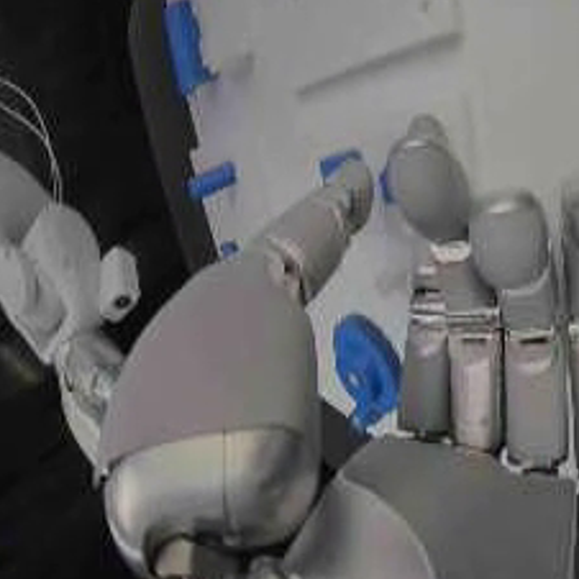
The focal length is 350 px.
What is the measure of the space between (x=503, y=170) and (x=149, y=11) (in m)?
0.490

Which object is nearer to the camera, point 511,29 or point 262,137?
point 511,29

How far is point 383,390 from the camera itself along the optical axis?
0.215 metres

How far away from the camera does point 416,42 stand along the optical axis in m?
0.108

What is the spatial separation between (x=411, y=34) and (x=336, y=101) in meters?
0.060

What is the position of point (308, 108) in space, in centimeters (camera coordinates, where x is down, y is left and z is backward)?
(-8.0, -0.8, -18.3)

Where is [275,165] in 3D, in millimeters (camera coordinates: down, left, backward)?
(-66, 11, -230)

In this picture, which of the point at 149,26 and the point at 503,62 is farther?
the point at 149,26

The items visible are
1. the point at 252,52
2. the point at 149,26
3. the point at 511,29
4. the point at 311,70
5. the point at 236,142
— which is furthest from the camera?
the point at 149,26

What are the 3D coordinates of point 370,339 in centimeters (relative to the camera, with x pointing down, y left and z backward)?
(2.4, -4.8, -20.5)

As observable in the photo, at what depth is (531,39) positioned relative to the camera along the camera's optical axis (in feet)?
0.265

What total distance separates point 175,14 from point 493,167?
0.258 meters

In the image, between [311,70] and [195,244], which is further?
[195,244]

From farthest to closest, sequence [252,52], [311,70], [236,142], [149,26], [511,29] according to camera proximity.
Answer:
[149,26] → [236,142] → [252,52] → [311,70] → [511,29]

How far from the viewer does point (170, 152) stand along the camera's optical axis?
498 mm

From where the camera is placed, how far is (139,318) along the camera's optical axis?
4.015ft

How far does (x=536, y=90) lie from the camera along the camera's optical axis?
86mm

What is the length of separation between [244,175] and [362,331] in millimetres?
140

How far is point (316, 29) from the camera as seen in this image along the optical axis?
149 millimetres

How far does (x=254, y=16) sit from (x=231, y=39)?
0.098 ft

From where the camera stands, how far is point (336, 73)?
14.9 centimetres

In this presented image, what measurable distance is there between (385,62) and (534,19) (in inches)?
2.63

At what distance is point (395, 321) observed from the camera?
7.52 inches
